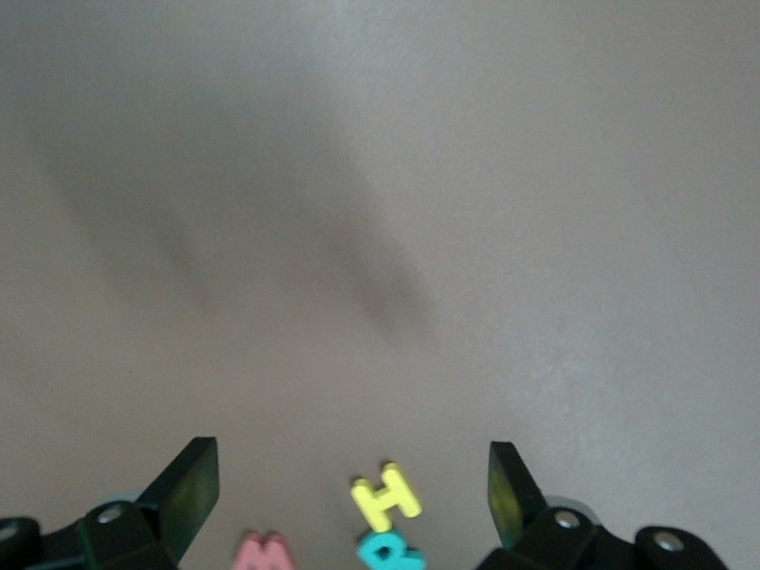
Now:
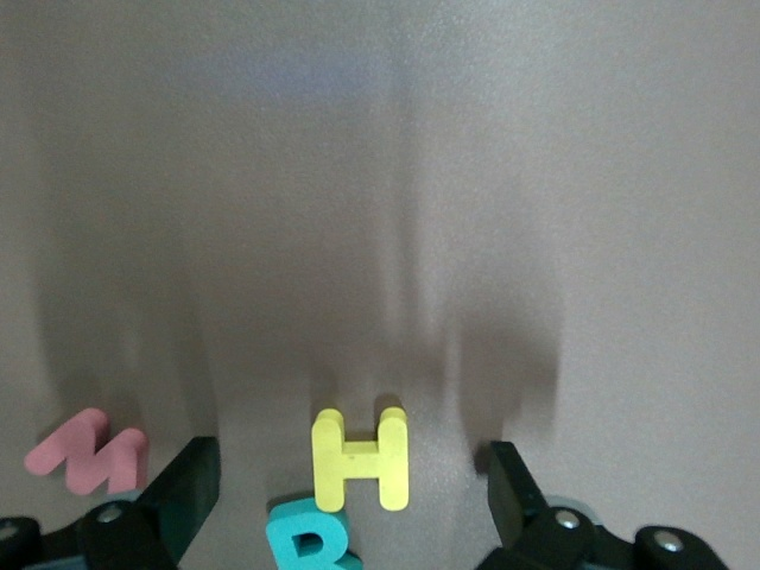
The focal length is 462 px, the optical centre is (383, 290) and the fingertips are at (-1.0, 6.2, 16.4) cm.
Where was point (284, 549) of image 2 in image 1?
[373, 559]
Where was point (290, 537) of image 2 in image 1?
[372, 552]
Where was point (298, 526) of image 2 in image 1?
[374, 545]
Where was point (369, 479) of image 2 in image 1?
[393, 507]
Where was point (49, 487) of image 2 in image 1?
out of view
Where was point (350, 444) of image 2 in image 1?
[377, 492]
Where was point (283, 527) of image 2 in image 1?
[367, 549]
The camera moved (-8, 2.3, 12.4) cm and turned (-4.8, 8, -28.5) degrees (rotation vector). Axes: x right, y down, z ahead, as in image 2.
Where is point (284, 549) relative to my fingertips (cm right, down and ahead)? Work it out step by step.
In image 1: (373, 559)
Lens distortion: small
Corrected for the turn = (373, 559) rotated by (4.8, -8, 28.5) degrees = (195, 466)
Disparity in x = 195 - 284 = -89 px
Pixels from centre = 195 - 383 = -188 px
Depth = (focal length * move right - pixels from centre * move ahead) / disparity = (462 * (-8) - (-188) * 12.4) / (-89) = (-3696 - (-2331.2)) / (-89) = -1364.8 / (-89) = 15.3 cm
Right of the camera = (x - centre x) * depth / focal length = (284 - 383) * 15.3 / 462 = -3.3 cm
Down from the camera = (y - centre y) * depth / focal length = (549 - 290) * 15.3 / 462 = 8.6 cm
From the fingertips = (right, down, depth) - fingertips = (-3.3, 8.6, 15.3) - (-1.0, 6.2, 16.4) = (-2.3, 2.4, -1.1) cm
Between the fingers? no
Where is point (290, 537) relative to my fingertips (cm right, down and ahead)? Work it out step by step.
In image 1: (372, 552)
Lens distortion: small
Corrected for the turn = (372, 552) rotated by (4.8, -8, 28.5) degrees = (197, 460)
Disparity in x = 197 - 290 = -93 px
Pixels from centre = 197 - 383 = -186 px
Depth = (focal length * move right - pixels from centre * move ahead) / disparity = (462 * (-8) - (-186) * 12.4) / (-93) = (-3696 - (-2306.4)) / (-93) = -1389.6 / (-93) = 14.9 cm
Right of the camera = (x - centre x) * depth / focal length = (290 - 383) * 14.9 / 462 = -3.0 cm
Down from the camera = (y - centre y) * depth / focal length = (537 - 290) * 14.9 / 462 = 8.0 cm
From the fingertips = (right, down, depth) - fingertips = (-3.0, 8.0, 14.9) - (-1.0, 6.2, 16.4) = (-2.0, 1.8, -1.5) cm
Between the fingers? maybe
